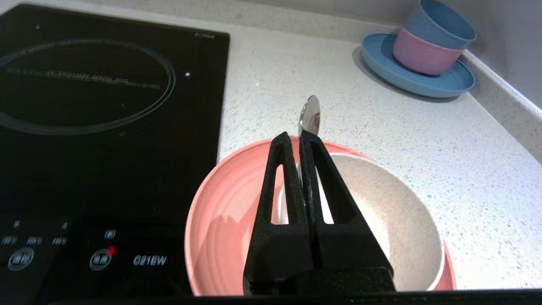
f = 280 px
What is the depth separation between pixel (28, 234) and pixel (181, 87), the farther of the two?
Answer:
14.6cm
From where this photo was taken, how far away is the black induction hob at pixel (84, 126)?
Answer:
26.4cm
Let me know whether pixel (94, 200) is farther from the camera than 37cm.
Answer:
no
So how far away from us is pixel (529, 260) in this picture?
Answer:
25.2cm
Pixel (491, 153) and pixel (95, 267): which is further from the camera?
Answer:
pixel (491, 153)
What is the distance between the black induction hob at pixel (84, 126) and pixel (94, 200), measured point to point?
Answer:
9.1cm
